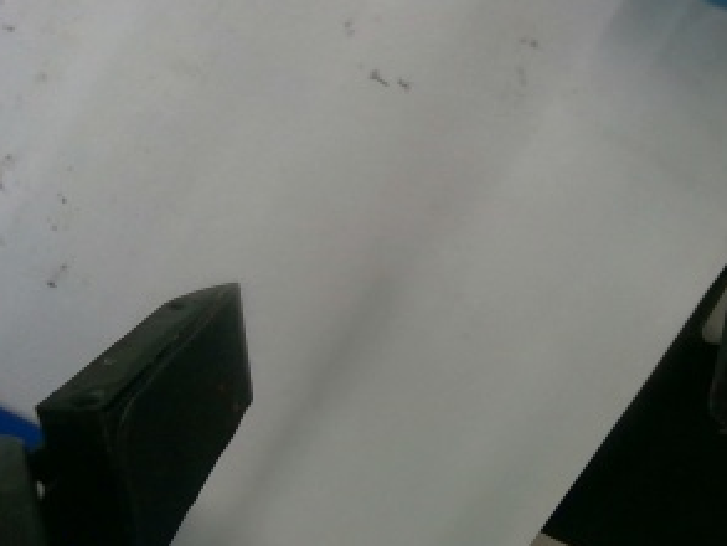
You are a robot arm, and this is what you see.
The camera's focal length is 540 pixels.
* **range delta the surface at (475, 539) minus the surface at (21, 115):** 3.9 centimetres.
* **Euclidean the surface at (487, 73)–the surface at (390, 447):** 15.8 centimetres.
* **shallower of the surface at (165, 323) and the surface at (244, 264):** The surface at (165, 323).
